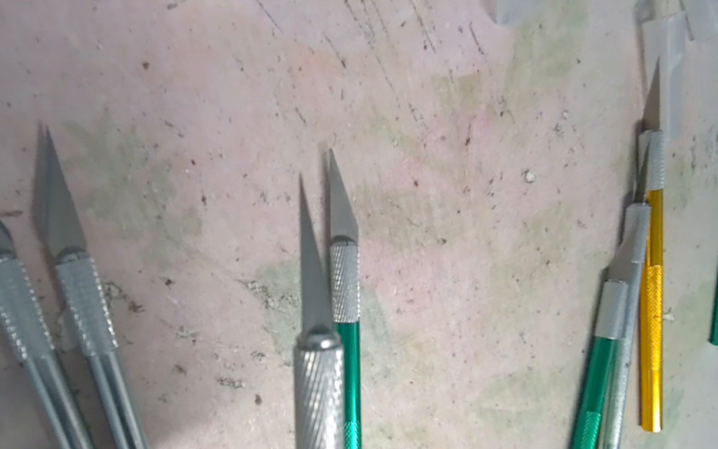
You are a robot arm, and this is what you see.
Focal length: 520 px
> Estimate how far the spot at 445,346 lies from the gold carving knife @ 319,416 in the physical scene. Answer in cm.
Somewhere around 8.9 cm.
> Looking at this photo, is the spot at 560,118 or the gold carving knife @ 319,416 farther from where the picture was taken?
The spot at 560,118 is further away.
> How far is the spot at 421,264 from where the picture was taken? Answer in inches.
6.3 in, roughly.
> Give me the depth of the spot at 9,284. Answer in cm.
Somewhere near 10.1 cm.
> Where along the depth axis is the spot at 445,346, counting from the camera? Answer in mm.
The camera is 164 mm from the spot at 445,346.
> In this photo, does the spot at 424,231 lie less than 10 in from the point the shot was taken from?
yes
